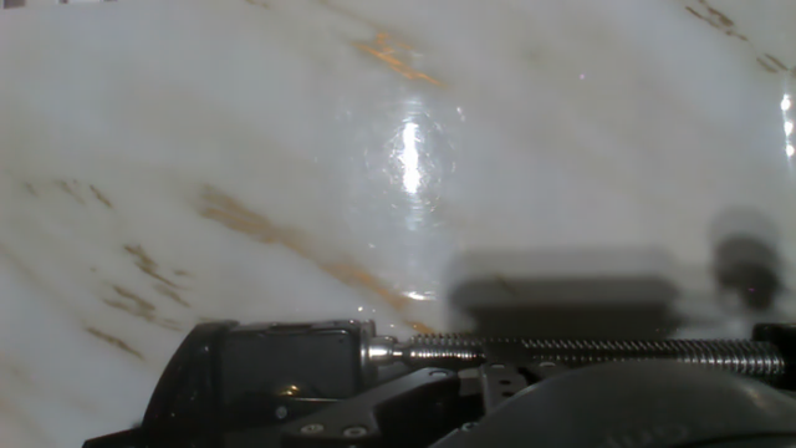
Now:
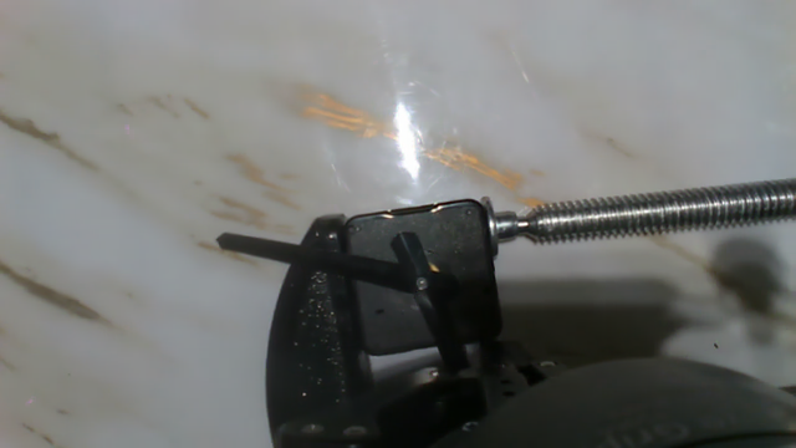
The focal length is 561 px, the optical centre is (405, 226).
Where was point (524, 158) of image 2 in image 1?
[412, 282]
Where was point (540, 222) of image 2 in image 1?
[413, 353]
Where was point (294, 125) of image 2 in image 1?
[193, 223]
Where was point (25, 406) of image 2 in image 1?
out of view
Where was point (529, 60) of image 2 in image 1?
[426, 187]
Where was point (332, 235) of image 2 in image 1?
[206, 348]
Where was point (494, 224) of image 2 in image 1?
[366, 353]
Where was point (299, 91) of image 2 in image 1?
[201, 191]
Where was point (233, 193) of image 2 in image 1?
[126, 283]
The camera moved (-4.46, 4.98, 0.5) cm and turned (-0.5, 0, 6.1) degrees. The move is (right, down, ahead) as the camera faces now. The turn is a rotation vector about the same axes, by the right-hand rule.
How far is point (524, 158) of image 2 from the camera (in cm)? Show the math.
In image 1: (412, 282)
Lens distortion: small
With the camera's turn undone = (412, 282) rotated by (0.5, 0, -6.1) degrees = (418, 276)
Shift in y = 276 - 158 = 118 px
Pixels from centre = 276 - 226 = 50 px
Depth = (focal length × move down - pixels from centre × move ahead) / shift = (561 × 4.98 - 50 × 0.5) / 118 = (2793.78 - 25) / 118 = 2768.78 / 118 = 23.5 cm
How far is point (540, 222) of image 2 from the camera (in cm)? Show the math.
In image 1: (413, 353)
Lens distortion: small
With the camera's turn undone = (413, 353) rotated by (0.5, 0, -6.1) degrees = (426, 346)
Shift in y = 346 - 222 = 124 px
Pixels from centre = 346 - 226 = 120 px
Depth = (focal length × move down - pixels from centre × move ahead) / shift = (561 × 4.98 - 120 × 0.5) / 124 = (2793.78 - 60) / 124 = 2733.78 / 124 = 22.0 cm
